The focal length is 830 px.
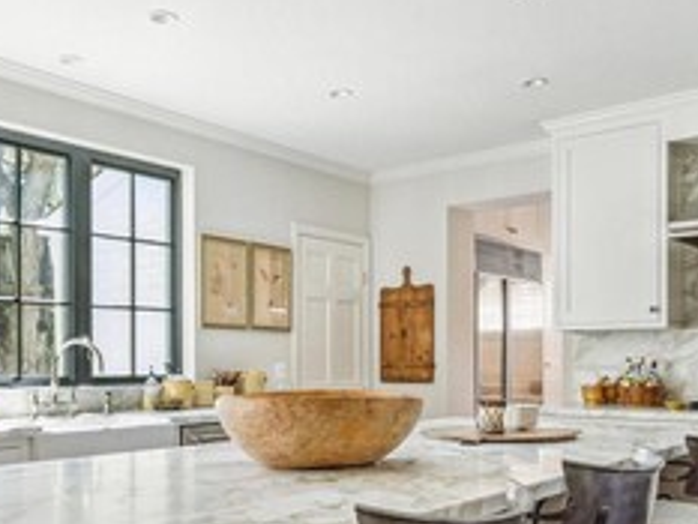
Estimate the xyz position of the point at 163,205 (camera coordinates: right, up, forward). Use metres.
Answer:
(-1.15, 0.32, 5.05)

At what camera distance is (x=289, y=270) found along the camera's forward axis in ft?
18.8

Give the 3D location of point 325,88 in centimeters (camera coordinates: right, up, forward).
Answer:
(-15, 88, 456)

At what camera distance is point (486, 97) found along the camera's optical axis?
15.8 ft

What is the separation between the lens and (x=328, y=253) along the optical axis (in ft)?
20.0

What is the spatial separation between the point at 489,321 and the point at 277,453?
18.4 feet

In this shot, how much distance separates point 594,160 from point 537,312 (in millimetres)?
3505

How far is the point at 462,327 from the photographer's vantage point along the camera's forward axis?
6193mm

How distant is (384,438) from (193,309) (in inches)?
126

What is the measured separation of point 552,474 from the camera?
194 cm

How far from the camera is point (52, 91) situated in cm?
434

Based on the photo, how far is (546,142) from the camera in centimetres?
567

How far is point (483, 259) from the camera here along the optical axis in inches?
286

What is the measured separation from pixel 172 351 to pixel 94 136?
4.36 feet

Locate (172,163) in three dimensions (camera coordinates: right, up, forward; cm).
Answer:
(-107, 56, 500)

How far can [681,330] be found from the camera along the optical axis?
5018mm

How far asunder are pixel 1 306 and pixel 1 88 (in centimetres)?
107

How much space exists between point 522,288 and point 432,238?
7.21 ft
